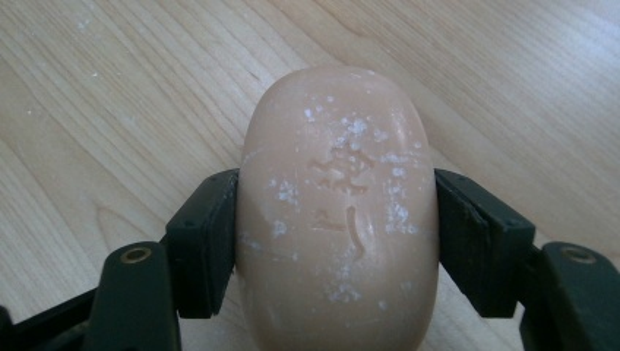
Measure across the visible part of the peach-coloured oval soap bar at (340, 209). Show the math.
Physical size ≈ 5.2 cm
Edges: (237, 209), (436, 209)
Size in pixels = 436 − 237 = 199 px
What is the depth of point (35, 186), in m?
0.123
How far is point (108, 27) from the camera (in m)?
0.141
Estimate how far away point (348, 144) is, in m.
0.080
